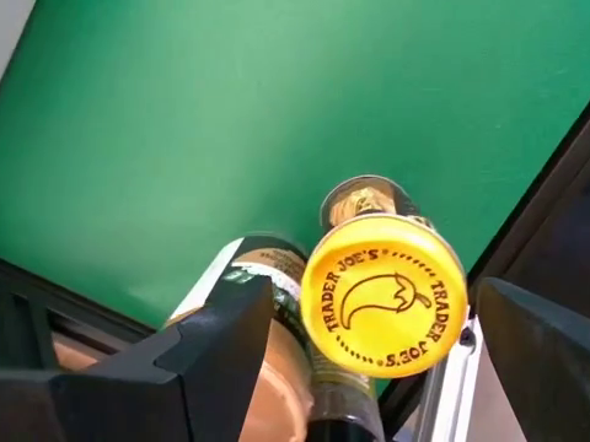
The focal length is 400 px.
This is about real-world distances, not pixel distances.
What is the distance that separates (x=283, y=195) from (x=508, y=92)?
0.127m

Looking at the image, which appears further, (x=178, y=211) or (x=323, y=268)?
(x=178, y=211)

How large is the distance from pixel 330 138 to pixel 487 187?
0.089 metres

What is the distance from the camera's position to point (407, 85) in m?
0.196

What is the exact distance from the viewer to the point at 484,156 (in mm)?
204

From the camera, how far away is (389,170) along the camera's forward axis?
21.0 cm

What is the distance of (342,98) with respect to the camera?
7.89 inches

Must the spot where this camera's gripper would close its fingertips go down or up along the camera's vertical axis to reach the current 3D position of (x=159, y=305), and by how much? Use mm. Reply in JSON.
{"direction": "down", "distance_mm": 30}

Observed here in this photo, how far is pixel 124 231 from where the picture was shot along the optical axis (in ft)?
0.760

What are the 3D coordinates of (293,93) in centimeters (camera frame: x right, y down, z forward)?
(-0.1, -6.4, 20.2)

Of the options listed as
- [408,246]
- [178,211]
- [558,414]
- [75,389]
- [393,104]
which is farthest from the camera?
[178,211]

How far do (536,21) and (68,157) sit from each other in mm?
247

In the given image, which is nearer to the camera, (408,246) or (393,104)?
(408,246)

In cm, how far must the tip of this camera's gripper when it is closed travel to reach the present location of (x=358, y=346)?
2.3

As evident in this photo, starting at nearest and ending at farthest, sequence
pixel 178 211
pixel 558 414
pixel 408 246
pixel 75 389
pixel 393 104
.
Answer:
pixel 75 389 → pixel 558 414 → pixel 408 246 → pixel 393 104 → pixel 178 211

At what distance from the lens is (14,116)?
215 mm

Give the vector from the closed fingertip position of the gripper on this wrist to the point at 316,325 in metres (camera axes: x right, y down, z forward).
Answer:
(-0.012, 0.012, 0.012)

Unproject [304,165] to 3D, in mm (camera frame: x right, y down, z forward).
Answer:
(5, -30, 212)

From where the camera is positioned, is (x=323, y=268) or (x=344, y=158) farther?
(x=344, y=158)

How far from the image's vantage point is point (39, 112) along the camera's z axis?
21.4cm

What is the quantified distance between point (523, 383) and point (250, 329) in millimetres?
60

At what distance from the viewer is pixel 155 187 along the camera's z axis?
0.222 meters

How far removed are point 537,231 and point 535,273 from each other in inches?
1.07

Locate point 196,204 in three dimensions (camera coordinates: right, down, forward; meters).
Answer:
(-0.054, -0.009, 0.224)

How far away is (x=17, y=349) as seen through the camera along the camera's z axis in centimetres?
20.1

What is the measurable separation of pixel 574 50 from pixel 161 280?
252 millimetres

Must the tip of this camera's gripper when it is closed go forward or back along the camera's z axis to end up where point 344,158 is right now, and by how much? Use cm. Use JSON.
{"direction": "forward", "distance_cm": 10.1}
